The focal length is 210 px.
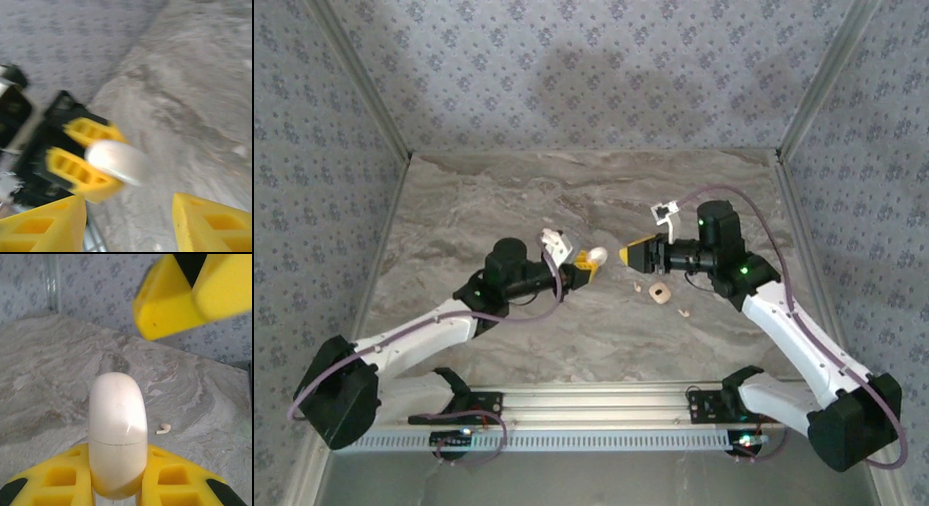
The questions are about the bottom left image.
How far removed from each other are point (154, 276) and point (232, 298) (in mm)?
68

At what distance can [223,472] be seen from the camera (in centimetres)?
33.6

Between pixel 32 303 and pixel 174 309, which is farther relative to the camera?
pixel 32 303

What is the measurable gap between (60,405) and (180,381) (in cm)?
28.8

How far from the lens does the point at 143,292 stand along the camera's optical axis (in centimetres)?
13.8

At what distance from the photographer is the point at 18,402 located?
0.38m

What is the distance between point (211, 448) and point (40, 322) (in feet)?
1.97

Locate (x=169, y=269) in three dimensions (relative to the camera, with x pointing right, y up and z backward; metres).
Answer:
(0.028, 0.071, -0.134)

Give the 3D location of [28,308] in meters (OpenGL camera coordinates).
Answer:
(-0.347, 0.256, -0.705)

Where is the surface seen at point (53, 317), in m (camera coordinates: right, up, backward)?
(-0.250, 0.214, -0.691)

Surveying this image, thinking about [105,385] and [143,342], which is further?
[143,342]

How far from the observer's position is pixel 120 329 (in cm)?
76.8

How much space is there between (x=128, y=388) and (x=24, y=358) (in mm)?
494

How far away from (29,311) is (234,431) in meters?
0.72

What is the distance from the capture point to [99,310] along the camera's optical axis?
756 mm

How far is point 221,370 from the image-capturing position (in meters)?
0.58

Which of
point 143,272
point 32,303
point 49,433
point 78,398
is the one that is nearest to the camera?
point 49,433

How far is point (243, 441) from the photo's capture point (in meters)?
0.39

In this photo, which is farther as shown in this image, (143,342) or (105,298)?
(105,298)

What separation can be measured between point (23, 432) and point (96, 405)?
1.049 ft

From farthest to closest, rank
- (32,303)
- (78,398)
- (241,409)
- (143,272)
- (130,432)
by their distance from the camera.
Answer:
1. (32,303)
2. (143,272)
3. (241,409)
4. (78,398)
5. (130,432)

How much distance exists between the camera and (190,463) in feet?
0.23

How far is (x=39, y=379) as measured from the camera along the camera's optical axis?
0.44 meters
